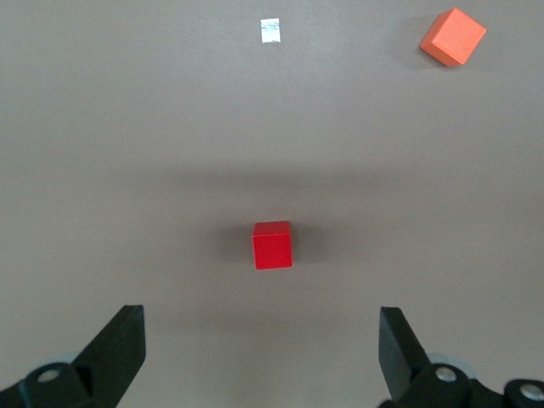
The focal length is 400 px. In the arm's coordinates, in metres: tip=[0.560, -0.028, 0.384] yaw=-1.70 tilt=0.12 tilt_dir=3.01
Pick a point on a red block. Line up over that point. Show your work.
Red block: at (272, 247)
Going straight down, the gripper lands at: (280, 151)
Error right in the picture ≈ -0.013 m
Error up in the picture ≈ -0.118 m
Picture right, in the arm's axes = (cos(yaw), sin(yaw)) = (cos(-1.70), sin(-1.70)) = (-0.129, -0.992)
Picture up, in the arm's axes = (-sin(yaw), cos(yaw)) = (0.992, -0.129)
Move = error right × picture right + error up × picture up = -0.013 × (-0.129, -0.992) + (-0.118) × (0.992, -0.129) = (-0.115, 0.028) m
New position = tip + move = (0.560, -0.028) + (-0.115, 0.028) = (0.445, 0.000) m
Distance to move = √((-0.115)² + 0.028²) = 0.118 m
Lined up already (within 0.02 m)? 0.118 ≥ 0.02, so no
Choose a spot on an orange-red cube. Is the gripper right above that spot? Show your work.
Orange-red cube: at (455, 34)
Going straight down, the gripper lands at: (280, 151)
Error right in the picture ≈ 0.215 m
Error up in the picture ≈ 0.146 m
Picture right, in the arm's axes = (cos(yaw), sin(yaw)) = (cos(-1.70), sin(-1.70)) = (-0.129, -0.992)
Picture up, in the arm's axes = (-sin(yaw), cos(yaw)) = (0.992, -0.129)
Move = error right × picture right + error up × picture up = 0.215 × (-0.129, -0.992) + 0.146 × (0.992, -0.129) = (0.117, -0.232) m
New position = tip + move = (0.560, -0.028) + (0.117, -0.232) = (0.677, -0.260) m
Distance to move = √(0.117² + (-0.232)²) = 0.260 m
Lined up (within 0.02 m)? 0.260 ≥ 0.02, so no
